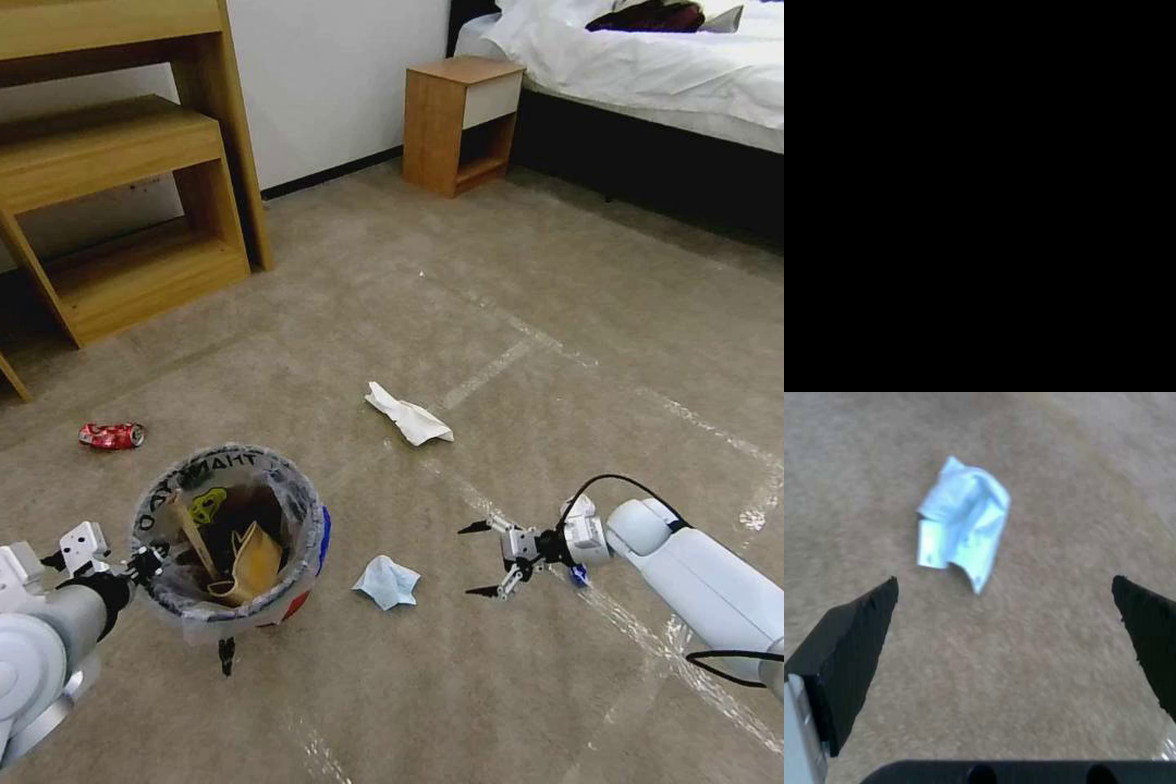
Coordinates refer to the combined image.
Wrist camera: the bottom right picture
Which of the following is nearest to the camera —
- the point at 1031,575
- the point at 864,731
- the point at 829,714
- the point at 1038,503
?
the point at 829,714

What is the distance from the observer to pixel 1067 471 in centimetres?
39.1

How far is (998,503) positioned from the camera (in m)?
0.28

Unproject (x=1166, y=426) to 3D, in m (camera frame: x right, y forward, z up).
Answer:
(0.375, 0.523, 0.244)

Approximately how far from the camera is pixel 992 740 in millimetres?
205

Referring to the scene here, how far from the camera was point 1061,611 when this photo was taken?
271mm

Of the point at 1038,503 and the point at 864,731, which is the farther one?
the point at 1038,503

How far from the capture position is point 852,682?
87mm

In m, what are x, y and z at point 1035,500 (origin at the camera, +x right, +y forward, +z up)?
(0.073, 0.347, 0.087)

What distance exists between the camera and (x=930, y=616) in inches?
9.23

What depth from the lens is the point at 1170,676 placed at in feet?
0.28

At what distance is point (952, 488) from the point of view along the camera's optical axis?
10.08 inches

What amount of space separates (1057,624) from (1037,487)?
0.16 m

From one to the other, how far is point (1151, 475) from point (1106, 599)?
0.26 metres

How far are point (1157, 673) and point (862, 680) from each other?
104mm

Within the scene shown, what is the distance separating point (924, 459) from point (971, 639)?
189 millimetres

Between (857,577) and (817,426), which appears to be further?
(817,426)
